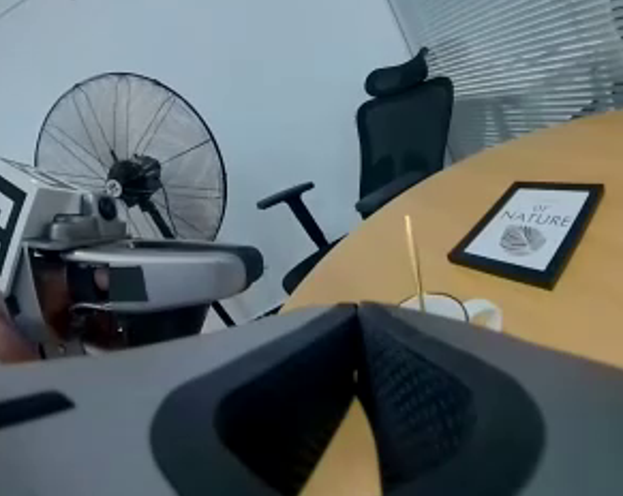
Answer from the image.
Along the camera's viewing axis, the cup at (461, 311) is 0.25m out.
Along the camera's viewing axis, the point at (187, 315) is 0.22m out.
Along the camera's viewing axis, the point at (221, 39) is 1.24m out.
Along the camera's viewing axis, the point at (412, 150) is 1.13m out.
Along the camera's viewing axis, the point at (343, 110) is 1.39m out.
